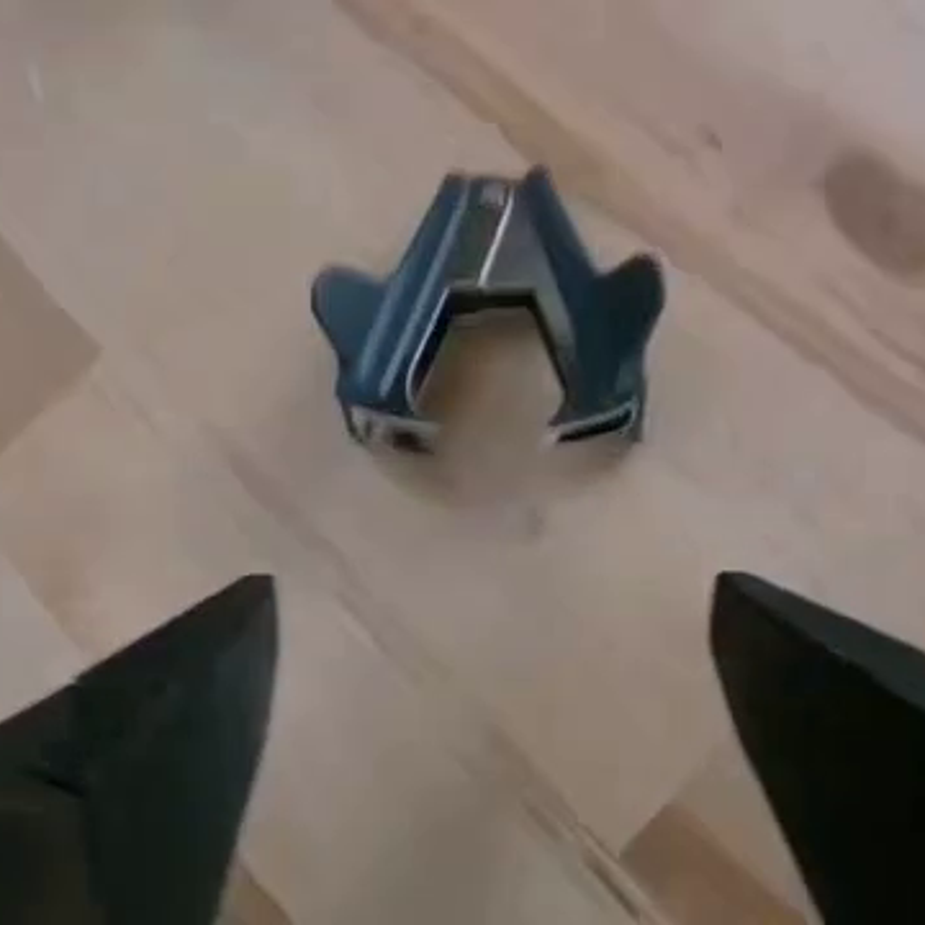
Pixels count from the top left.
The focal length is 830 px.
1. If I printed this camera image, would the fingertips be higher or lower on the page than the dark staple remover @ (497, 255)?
lower
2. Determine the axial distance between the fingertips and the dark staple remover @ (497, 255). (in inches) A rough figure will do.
2in
